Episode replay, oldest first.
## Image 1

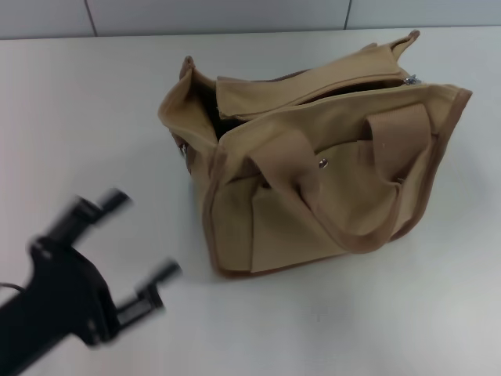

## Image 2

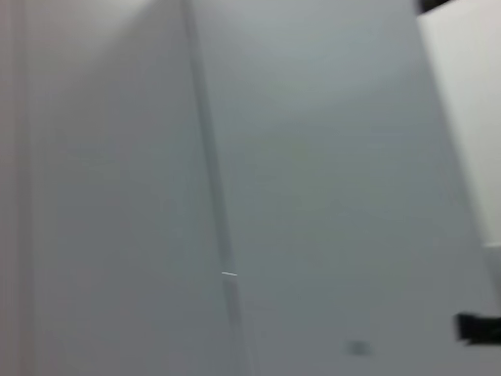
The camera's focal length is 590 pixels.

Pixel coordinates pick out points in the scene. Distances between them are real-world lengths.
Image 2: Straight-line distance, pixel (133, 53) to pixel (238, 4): 0.29 m.
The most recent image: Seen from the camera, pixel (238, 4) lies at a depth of 1.19 m.
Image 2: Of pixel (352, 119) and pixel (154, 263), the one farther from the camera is pixel (352, 119).
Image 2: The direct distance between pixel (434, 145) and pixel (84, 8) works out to 0.58 m.
